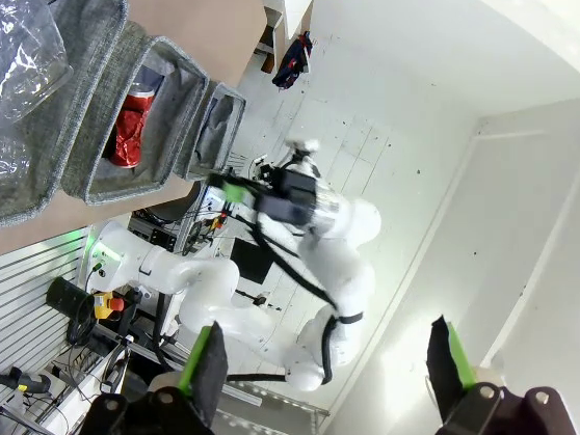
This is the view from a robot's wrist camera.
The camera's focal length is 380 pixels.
Looking at this photo, what's the depth of the spot at pixel (443,275)? Reply in plain English.
The distance from the camera to the spot at pixel (443,275) is 317 cm.
Between the spot at pixel (66,306) and the spot at pixel (211,158), what's closest to the camera? Reply in plain English.
Of the spot at pixel (66,306) and the spot at pixel (211,158), the camera is closer to the spot at pixel (66,306).
what is distance of the spot at pixel (109,85) to the camera
Reply in plain English.
The spot at pixel (109,85) lies at roughly 37 cm from the camera.
Based on this photo, what's the distance between the spot at pixel (398,129) and the spot at pixel (210,243)? Reply in plain English.
Measured point to point, the spot at pixel (398,129) and the spot at pixel (210,243) are 236 cm apart.
Find the distance between the spot at pixel (210,243) and the camera. Reply in plain English.
The distance between the lens and the spot at pixel (210,243) is 249 cm.
Give the depth of the spot at pixel (366,174) relative to the camera. Reply in plain English.
The spot at pixel (366,174) has a depth from the camera of 382 cm.
